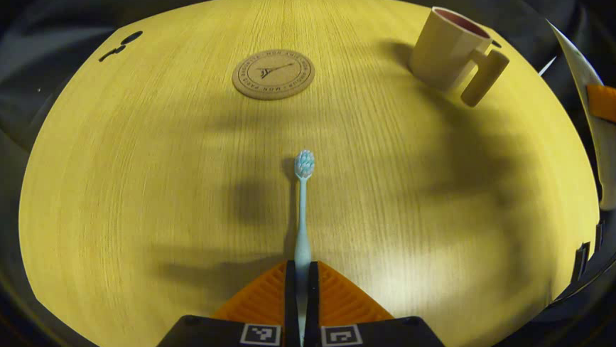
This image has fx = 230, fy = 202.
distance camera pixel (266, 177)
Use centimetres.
Pixel (266, 177) sits about 17.9 centimetres away.
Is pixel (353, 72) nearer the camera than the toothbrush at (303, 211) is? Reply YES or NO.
NO
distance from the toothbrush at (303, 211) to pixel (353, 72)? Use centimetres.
It comes to 18.5 centimetres.
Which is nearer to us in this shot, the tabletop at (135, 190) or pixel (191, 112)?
The tabletop at (135, 190).
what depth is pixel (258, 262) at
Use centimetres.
It's 15.2 centimetres away.
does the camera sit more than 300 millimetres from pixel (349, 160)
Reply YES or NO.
NO
